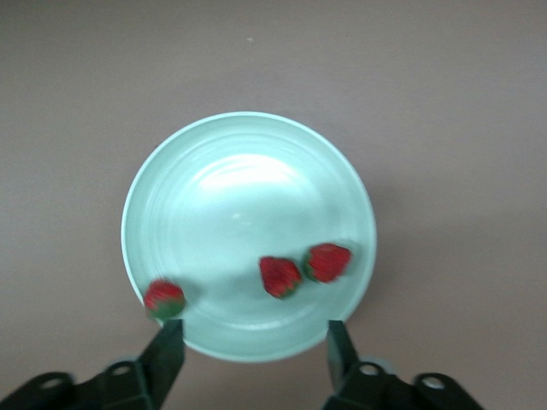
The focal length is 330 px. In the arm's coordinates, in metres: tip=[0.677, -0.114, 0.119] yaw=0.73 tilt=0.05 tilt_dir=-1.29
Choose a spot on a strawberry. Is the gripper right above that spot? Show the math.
Strawberry: pixel (282, 278)
Where the gripper would land: (265, 271)
Error right in the image ≈ 0.013 m
Error up in the image ≈ -0.005 m
Image right, in the arm's axes = (cos(yaw), sin(yaw)) = (cos(0.73), sin(0.73)) = (0.745, 0.667)
Image up, in the arm's axes = (-sin(yaw), cos(yaw)) = (-0.667, 0.745)
Move = error right × image right + error up × image up = 0.013 × (0.745, 0.667) + (-0.005) × (-0.667, 0.745) = (0.013, 0.005) m
Goal = tip + move = (0.677, -0.114) + (0.013, 0.005) = (0.690, -0.109) m
Length of the move = √(0.013² + 0.005²) = 0.014 m
Lined up (within 0.02 m)? 0.014 < 0.02, so yes
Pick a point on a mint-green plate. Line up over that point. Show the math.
Mint-green plate: pixel (242, 187)
Where the gripper would land: (265, 271)
Error right in the image ≈ -0.019 m
Error up in the image ≈ 0.066 m
Image right, in the arm's axes = (cos(yaw), sin(yaw)) = (cos(0.73), sin(0.73)) = (0.745, 0.667)
Image up, in the arm's axes = (-sin(yaw), cos(yaw)) = (-0.667, 0.745)
Move = error right × image right + error up × image up = -0.019 × (0.745, 0.667) + 0.066 × (-0.667, 0.745) = (-0.058, 0.036) m
Goal = tip + move = (0.677, -0.114) + (-0.058, 0.036) = (0.619, -0.078) m
Length of the move = √((-0.058)² + 0.036²) = 0.068 m
Lined up before the move (within 0.02 m)? 0.068 ≥ 0.02, so no
